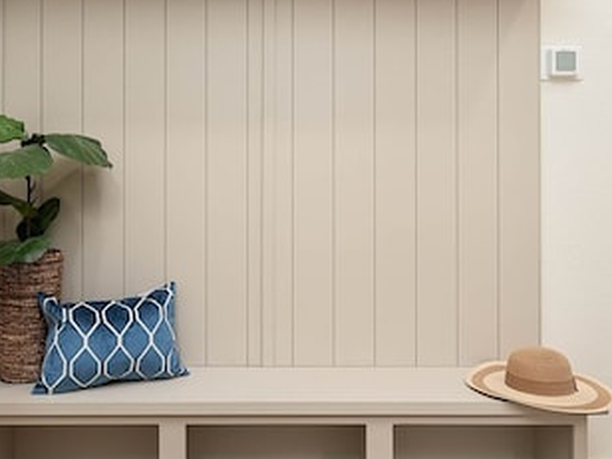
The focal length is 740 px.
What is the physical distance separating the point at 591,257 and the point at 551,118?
19.5 inches

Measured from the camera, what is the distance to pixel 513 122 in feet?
8.22

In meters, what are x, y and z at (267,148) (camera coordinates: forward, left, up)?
(2.48, 0.13, 0.28)

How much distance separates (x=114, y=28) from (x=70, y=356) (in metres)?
1.08

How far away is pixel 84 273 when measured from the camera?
249 centimetres

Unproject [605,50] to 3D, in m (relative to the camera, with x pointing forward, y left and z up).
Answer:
(2.54, -1.02, 0.61)

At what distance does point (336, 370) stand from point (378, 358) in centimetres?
15

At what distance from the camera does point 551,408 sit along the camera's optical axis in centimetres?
213

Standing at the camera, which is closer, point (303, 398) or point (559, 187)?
point (303, 398)

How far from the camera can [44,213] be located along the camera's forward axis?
2310mm

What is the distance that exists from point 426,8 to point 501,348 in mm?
1172

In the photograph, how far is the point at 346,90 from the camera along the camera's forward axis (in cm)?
248

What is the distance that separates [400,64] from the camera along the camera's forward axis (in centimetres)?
248

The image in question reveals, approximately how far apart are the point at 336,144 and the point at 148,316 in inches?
33.1

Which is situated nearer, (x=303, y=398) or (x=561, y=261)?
(x=303, y=398)

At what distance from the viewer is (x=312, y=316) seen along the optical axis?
2.52 metres

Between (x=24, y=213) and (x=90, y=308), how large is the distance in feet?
1.19

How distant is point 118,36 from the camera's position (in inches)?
95.4

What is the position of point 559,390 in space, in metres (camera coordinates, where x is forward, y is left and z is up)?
(2.20, -0.73, -0.46)

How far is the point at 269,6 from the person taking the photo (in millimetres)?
2442
